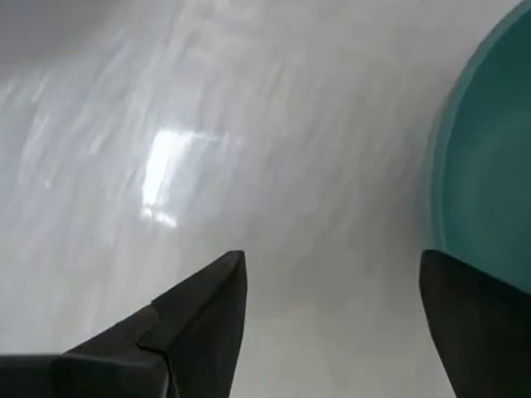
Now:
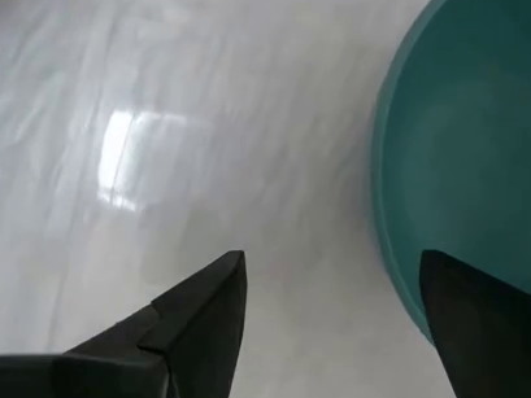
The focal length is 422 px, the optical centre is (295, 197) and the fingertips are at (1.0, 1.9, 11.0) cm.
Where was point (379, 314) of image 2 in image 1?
[422, 333]
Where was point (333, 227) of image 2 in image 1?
[381, 245]
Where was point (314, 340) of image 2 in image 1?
[345, 355]
